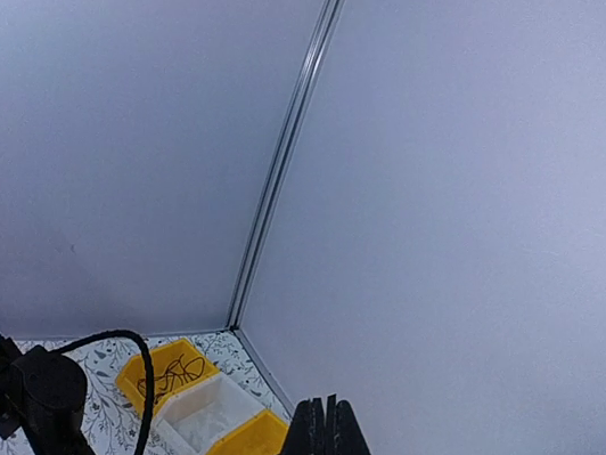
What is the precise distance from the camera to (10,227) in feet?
2.09

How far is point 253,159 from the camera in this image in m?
0.87

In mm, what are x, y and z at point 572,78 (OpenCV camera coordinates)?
(347, -192, 391)

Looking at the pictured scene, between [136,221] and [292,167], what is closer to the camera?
[136,221]

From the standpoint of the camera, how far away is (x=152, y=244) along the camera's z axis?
2.729ft

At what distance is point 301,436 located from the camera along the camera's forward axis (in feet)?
0.24

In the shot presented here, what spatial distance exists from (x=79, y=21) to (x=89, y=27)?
2.4 centimetres

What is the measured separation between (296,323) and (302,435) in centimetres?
77.8

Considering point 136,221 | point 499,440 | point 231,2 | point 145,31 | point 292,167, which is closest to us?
point 499,440

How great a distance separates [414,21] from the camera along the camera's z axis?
0.61 m

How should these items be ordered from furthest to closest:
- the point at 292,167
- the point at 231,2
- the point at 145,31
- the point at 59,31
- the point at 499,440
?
the point at 292,167, the point at 231,2, the point at 145,31, the point at 59,31, the point at 499,440

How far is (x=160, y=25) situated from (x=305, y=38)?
32.5 cm

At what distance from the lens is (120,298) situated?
2.771 feet

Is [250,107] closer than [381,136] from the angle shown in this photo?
No

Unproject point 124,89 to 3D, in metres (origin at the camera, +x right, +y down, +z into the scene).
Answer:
(-0.340, -0.257, 0.651)

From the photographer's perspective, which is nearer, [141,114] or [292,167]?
[141,114]

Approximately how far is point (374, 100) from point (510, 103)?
27.4 centimetres

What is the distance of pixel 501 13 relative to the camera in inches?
18.40

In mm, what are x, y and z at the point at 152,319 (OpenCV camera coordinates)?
(-384, 235, 920)

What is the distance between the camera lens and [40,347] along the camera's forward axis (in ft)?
0.92

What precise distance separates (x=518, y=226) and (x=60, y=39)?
797 millimetres

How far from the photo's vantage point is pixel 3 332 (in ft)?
2.31

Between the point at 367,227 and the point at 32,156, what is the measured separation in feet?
2.13
